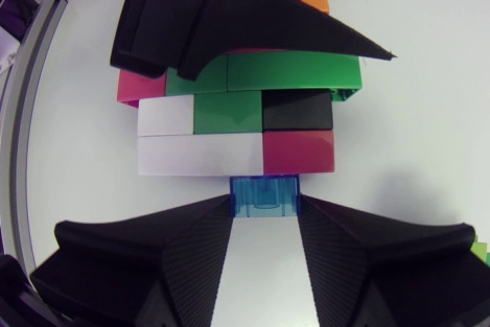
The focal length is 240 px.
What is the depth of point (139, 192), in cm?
13.5
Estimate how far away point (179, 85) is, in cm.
10.7
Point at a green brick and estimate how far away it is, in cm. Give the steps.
Position in the image: (228, 111)
Edges: (194, 113), (261, 111)
Apparent size = √((261 − 194)² + (113 − 111)²) = 67 px
Physical size ≈ 3.1 cm
Distance from the camera = focal length × physical size ÷ apparent size = 240 × 3.1 ÷ 67 = 11.1 cm
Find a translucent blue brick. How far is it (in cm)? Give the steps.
Position in the image: (264, 195)
Edges: (232, 196), (298, 196)
Apparent size = 298 − 232 = 66 px
Physical size ≈ 2.9 cm
Distance from the camera = focal length × physical size ÷ apparent size = 240 × 2.9 ÷ 66 = 10.5 cm
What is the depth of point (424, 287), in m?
0.031
